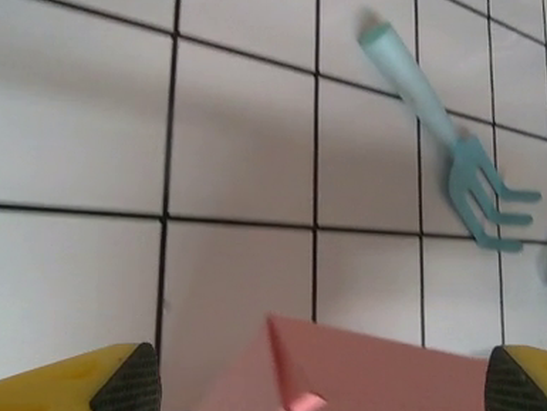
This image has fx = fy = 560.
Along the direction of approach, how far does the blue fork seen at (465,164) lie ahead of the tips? Something like 0.330 m.
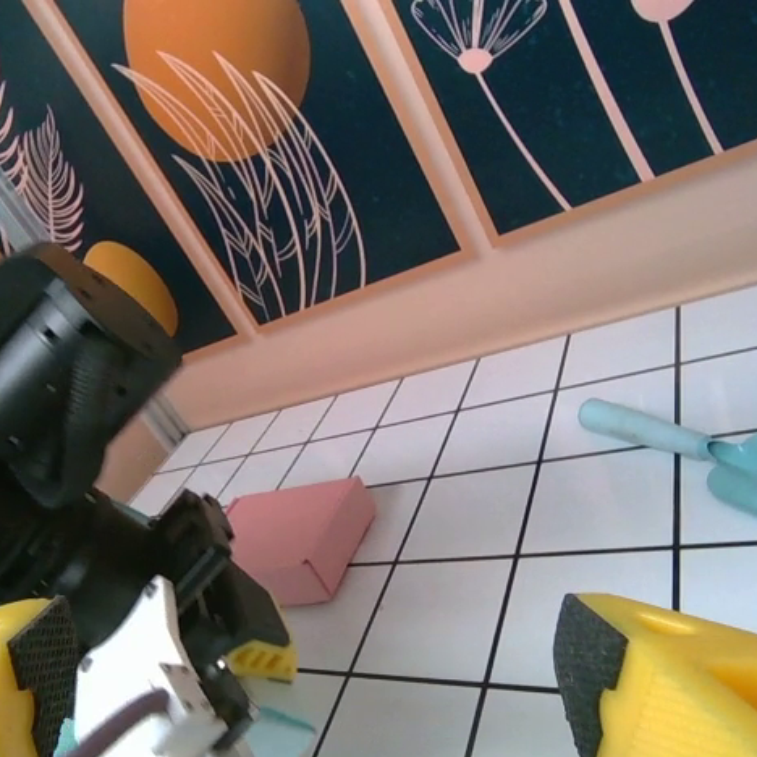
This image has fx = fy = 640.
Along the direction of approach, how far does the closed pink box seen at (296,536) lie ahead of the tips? Something like 0.353 m.
